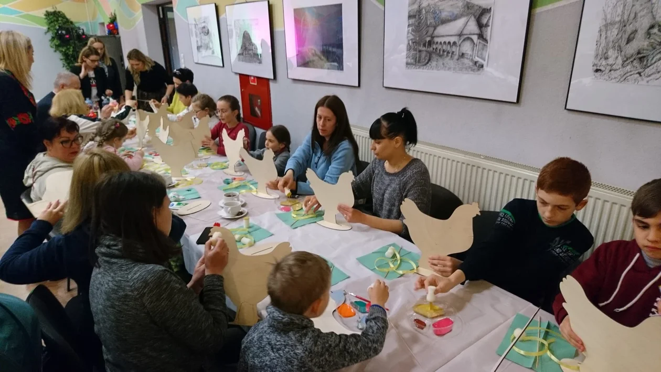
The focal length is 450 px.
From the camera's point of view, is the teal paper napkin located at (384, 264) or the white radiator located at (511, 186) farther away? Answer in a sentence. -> Out of the white radiator located at (511, 186) and the teal paper napkin located at (384, 264), the one further from the camera is the white radiator.
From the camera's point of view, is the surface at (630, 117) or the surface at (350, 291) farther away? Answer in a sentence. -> Out of the surface at (350, 291) and the surface at (630, 117), the one further from the camera is the surface at (630, 117).
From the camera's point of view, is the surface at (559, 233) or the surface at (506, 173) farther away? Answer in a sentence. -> Out of the surface at (506, 173) and the surface at (559, 233), the one further from the camera is the surface at (506, 173).
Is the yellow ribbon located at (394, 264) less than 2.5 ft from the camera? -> No.
